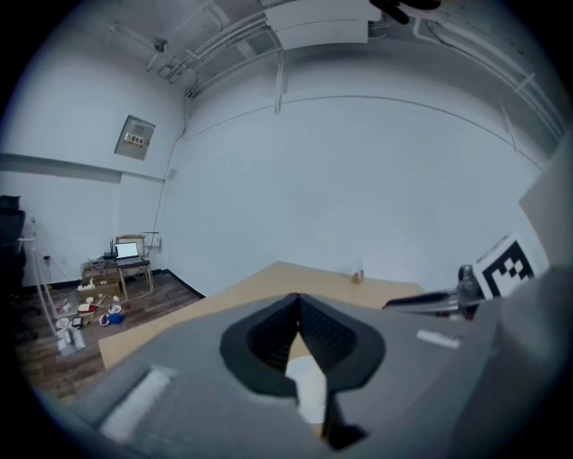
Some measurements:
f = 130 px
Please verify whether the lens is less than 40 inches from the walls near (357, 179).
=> Yes.
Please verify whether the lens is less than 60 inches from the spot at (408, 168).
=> Yes.
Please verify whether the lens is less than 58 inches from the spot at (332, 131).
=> Yes.
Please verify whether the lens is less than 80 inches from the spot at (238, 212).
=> Yes.
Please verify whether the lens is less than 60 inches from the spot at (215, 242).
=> Yes.
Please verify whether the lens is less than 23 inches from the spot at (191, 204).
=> No.
